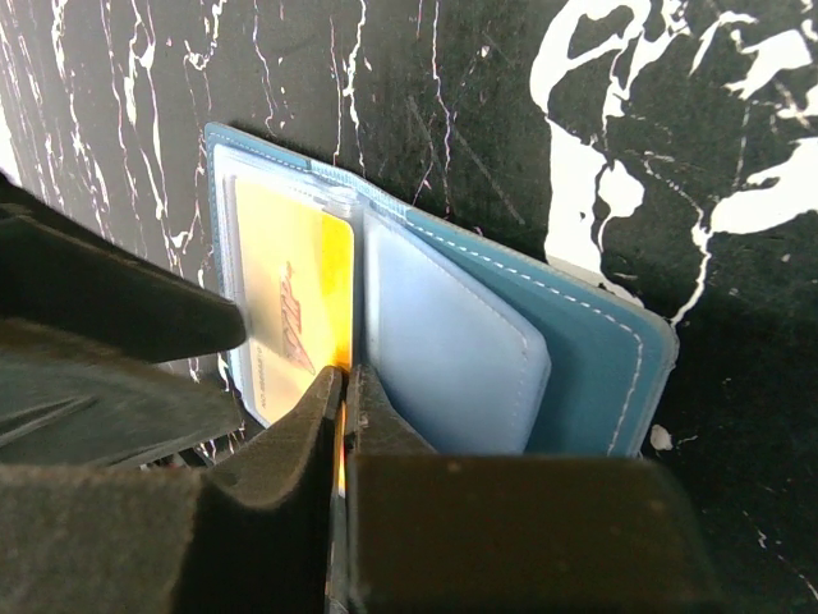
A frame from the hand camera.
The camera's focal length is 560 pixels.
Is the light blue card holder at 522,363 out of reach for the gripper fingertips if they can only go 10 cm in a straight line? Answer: no
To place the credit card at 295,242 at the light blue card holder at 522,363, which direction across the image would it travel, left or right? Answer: right
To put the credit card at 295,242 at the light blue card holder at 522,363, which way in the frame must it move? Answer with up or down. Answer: down
